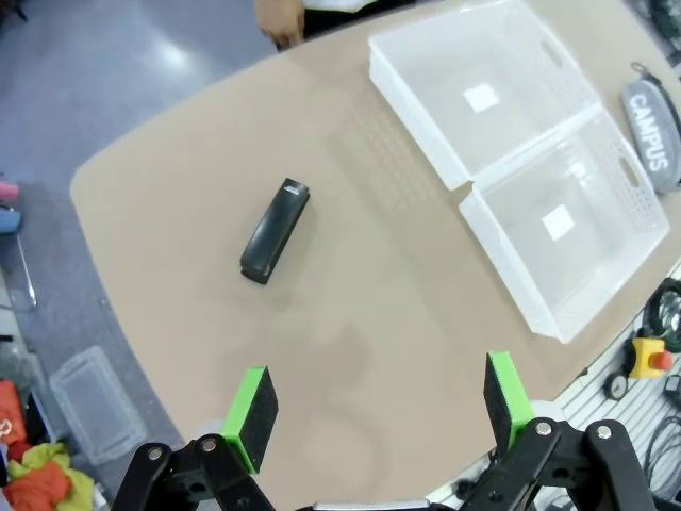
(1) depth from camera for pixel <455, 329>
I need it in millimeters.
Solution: 452 millimeters
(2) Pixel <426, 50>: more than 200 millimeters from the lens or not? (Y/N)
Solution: Y
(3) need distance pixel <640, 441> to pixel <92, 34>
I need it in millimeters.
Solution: 2585 millimeters
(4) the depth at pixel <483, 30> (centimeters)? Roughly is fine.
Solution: 50 centimeters
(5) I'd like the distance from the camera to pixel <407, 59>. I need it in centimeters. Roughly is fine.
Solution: 48 centimeters
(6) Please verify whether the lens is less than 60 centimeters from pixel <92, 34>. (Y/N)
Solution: N
